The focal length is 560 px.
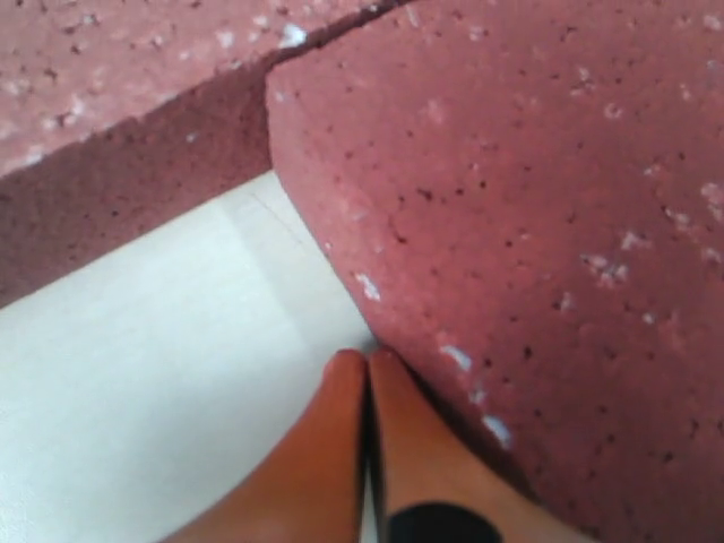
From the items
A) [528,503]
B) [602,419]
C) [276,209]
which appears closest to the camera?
[528,503]

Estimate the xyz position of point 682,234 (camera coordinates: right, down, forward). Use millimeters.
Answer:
(55, -2, 96)

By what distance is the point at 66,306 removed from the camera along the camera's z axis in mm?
125

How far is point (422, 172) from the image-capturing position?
9.6 centimetres

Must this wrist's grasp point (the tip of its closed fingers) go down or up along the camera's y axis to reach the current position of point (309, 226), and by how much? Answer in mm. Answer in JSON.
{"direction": "up", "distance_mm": 36}

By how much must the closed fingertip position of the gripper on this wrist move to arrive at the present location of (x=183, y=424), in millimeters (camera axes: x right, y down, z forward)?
(-40, 7, 1)

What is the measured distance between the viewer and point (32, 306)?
12.4 centimetres

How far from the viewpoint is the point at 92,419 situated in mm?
118

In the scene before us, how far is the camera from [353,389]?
9.6cm

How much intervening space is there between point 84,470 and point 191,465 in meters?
0.021

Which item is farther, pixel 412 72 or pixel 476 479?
pixel 412 72

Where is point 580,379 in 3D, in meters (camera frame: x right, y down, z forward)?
(0.034, 0.020, 0.086)

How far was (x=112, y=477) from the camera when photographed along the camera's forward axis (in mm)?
116

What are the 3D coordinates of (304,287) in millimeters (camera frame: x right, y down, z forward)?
(-13, 10, 133)

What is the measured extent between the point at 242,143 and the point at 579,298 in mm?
76

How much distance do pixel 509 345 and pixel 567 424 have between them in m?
0.014

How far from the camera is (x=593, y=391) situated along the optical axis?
86mm

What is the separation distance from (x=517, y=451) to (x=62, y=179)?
0.087 metres

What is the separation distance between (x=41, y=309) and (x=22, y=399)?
0.019 meters

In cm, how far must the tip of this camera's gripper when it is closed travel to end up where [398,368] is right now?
1.8

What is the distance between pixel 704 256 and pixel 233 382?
9.6 cm

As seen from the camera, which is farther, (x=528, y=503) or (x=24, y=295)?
(x=24, y=295)

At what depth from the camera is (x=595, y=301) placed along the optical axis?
90 mm

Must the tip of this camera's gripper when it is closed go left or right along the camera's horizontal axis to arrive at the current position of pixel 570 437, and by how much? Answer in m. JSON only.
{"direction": "right", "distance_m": 0.030}

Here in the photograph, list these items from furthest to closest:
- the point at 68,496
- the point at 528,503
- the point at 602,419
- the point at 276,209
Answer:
the point at 276,209 > the point at 68,496 > the point at 602,419 > the point at 528,503

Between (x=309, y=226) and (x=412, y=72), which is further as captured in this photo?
(x=309, y=226)

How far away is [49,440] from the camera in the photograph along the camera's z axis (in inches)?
4.57
